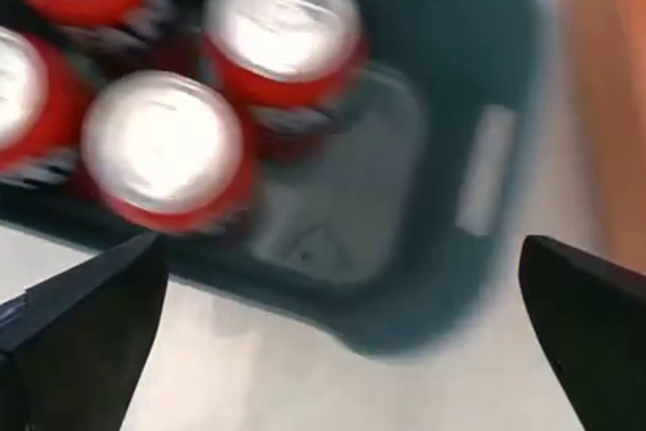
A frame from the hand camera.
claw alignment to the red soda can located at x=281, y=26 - left: 1.0cm, then up: 4.0cm
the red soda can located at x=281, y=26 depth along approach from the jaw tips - 12.0cm
